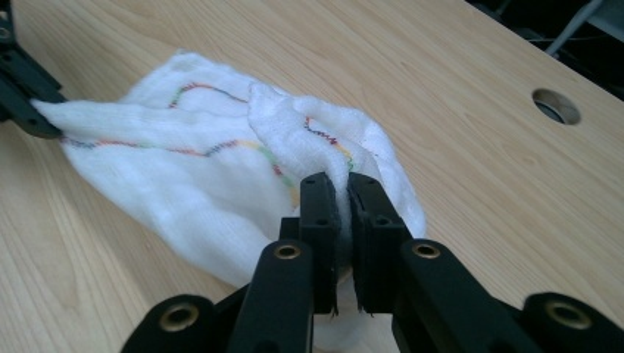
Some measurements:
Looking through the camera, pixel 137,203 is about 6.0 inches away.
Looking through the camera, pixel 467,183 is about 9.1 inches away.
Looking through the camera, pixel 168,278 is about 6.2 inches away.
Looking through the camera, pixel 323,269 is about 3.0 inches away.
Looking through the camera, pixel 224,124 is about 7.6 inches away.
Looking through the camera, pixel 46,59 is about 8.7 inches away.
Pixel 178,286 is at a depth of 6.2 inches.
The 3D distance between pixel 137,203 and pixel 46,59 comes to 6.2 inches.
